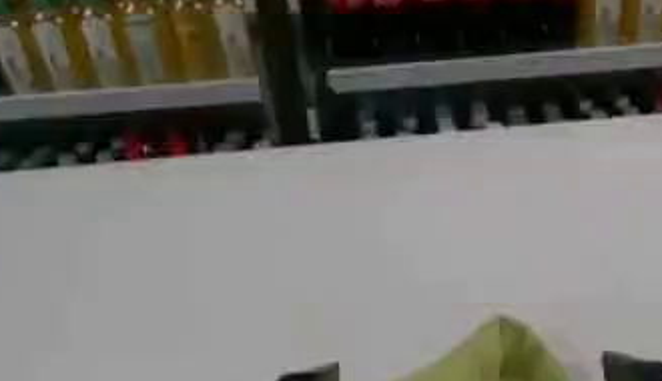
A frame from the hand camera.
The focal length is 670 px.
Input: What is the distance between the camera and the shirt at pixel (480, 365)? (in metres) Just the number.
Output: 0.331
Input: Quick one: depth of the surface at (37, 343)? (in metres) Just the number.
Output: 0.439
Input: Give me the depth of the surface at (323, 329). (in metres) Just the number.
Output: 0.404
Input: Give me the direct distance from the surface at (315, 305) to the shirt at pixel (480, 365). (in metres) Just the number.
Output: 0.132
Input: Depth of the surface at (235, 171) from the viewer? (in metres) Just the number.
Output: 0.643
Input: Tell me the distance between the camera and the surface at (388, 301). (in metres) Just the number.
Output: 0.420
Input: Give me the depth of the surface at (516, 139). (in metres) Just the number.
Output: 0.625
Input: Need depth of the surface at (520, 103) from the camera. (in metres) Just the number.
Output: 1.307
